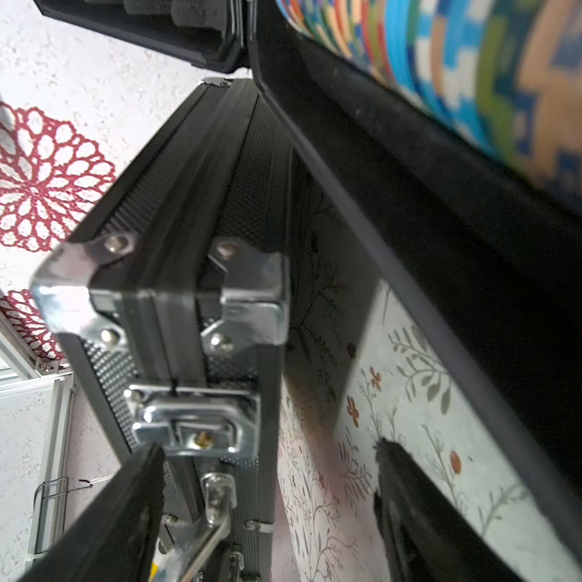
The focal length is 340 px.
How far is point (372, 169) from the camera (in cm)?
7.9
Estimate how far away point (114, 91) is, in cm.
39.2
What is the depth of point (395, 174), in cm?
7.7
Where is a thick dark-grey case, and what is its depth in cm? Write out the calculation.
Location: (162, 294)
Edges: (46, 321), (286, 330)
Size in pixels = √((286 − 46)² + (330 − 321)²) = 240 px
Actual size ≈ 6.3 cm
Depth = focal length × actual size ÷ size in pixels = 340 × 6.3 ÷ 240 = 8.9 cm
